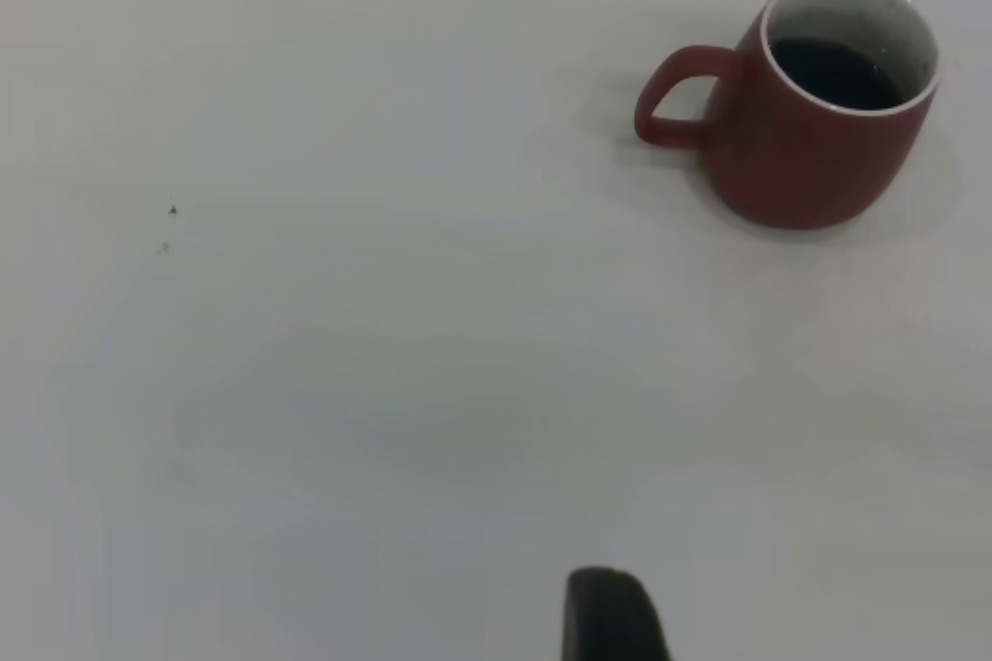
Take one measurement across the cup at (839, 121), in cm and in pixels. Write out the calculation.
Real size ≈ 9.0 cm
Edges: (740, 43), (899, 168)
Size in pixels = √((899 − 740)² + (168 − 43)²) = 202 px
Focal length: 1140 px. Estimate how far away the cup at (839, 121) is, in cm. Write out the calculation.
Distance from the camera = focal length × real size / size in pixels = 1140 × 9.0 / 202 = 50.8 cm
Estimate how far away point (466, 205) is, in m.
0.558
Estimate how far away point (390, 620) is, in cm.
47.0
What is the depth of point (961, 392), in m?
0.521
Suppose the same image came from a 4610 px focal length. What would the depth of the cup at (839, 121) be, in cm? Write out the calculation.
Distance from the camera = focal length × real size / size in pixels = 4610 × 9.0 / 202 = 205.4 cm
